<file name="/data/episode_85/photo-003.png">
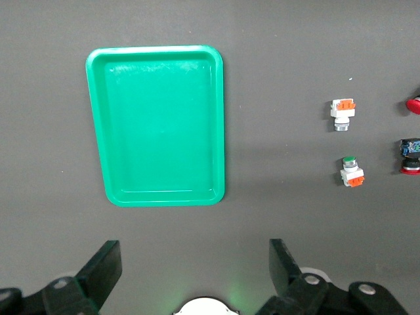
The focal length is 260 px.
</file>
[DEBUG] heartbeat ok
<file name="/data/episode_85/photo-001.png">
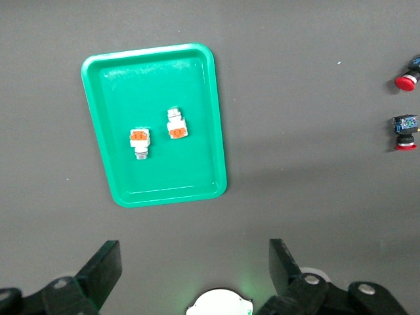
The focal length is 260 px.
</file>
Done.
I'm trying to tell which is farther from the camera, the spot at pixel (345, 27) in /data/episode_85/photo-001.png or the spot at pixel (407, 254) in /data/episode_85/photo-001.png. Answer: The spot at pixel (407, 254) in /data/episode_85/photo-001.png
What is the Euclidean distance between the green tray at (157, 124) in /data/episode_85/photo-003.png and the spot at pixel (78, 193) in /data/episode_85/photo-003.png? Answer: 25.4 cm
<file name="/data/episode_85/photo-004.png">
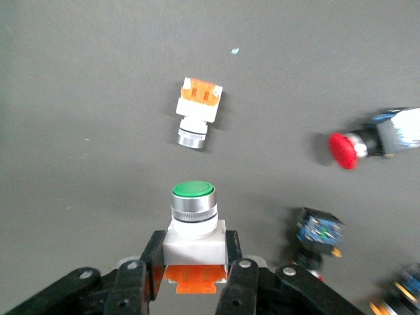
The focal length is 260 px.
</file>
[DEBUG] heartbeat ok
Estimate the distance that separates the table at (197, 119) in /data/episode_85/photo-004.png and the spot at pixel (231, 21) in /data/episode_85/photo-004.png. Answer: 10.2 cm
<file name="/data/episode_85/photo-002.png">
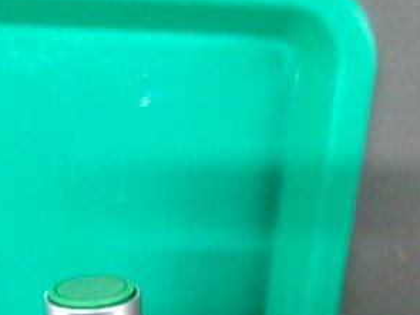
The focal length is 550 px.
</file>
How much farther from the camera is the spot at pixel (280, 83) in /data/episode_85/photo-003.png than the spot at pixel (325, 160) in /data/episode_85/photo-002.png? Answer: 28.6 cm
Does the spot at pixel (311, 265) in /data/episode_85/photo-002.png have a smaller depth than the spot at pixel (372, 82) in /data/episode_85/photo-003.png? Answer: Yes
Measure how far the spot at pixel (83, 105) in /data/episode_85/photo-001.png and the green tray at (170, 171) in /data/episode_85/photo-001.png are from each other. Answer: 23.5 cm
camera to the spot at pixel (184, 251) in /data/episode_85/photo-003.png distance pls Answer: 64.0 cm
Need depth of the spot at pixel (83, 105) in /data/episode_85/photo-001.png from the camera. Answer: 54.3 cm
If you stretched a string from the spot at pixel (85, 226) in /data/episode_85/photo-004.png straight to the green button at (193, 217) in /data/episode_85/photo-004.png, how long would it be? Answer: 21.7 cm
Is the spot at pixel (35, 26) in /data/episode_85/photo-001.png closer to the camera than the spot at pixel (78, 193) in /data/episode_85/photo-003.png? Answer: Yes
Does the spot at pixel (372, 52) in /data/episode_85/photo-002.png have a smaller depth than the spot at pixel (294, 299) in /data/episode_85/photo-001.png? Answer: No
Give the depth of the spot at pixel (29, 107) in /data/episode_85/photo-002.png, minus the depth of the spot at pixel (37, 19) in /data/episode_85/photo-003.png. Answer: -23.7 cm
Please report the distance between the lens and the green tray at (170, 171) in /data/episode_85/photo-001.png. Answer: 59.3 cm
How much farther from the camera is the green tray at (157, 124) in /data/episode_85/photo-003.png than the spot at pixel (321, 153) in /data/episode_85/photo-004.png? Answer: 27.5 cm
